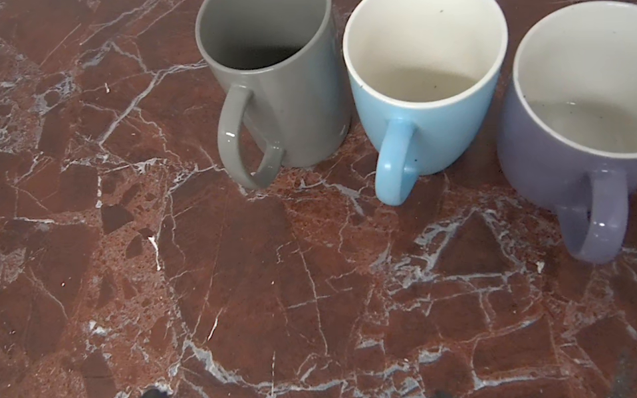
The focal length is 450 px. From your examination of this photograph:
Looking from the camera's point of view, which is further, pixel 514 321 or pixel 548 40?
pixel 514 321

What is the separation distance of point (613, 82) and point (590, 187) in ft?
0.287

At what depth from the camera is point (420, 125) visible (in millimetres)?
230

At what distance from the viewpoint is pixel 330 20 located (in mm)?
236

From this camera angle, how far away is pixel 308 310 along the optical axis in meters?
0.299

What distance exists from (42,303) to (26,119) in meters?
0.177

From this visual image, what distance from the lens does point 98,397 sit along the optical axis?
30.3 cm

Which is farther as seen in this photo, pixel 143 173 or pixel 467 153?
pixel 143 173

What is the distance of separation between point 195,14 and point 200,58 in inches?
2.10

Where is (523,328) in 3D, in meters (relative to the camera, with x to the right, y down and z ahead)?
(0.116, 0.068, 0.274)

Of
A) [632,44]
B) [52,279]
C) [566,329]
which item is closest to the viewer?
[632,44]

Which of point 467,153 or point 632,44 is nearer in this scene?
point 632,44

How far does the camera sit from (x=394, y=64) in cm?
29.1

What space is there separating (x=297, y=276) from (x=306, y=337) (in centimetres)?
3.7

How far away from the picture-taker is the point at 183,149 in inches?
14.20

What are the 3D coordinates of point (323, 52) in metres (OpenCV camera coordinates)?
(0.002, -0.076, 0.240)

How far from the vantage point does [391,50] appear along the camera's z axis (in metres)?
0.280

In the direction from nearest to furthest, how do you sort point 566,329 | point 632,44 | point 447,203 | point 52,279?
point 632,44, point 566,329, point 447,203, point 52,279

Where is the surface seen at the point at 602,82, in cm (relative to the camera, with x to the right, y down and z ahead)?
(17.0, -6.7, 27.7)

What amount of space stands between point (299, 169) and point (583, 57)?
7.53 inches

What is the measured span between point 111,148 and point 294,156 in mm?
171

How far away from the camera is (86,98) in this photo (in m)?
0.401

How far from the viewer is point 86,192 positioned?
0.363 metres
